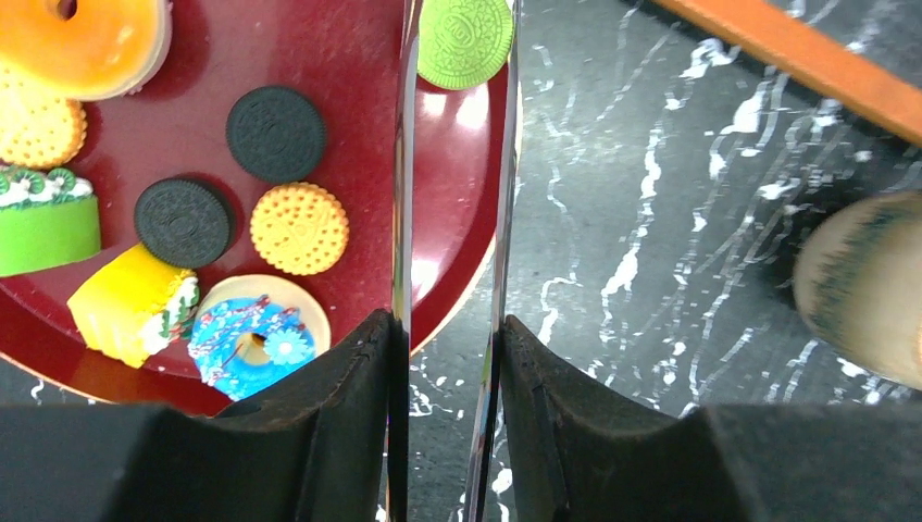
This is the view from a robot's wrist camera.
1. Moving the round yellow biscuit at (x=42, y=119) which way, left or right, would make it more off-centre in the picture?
left
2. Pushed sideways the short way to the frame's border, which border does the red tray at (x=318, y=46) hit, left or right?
left
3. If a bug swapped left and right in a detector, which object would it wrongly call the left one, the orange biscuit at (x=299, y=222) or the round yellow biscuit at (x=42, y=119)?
the orange biscuit
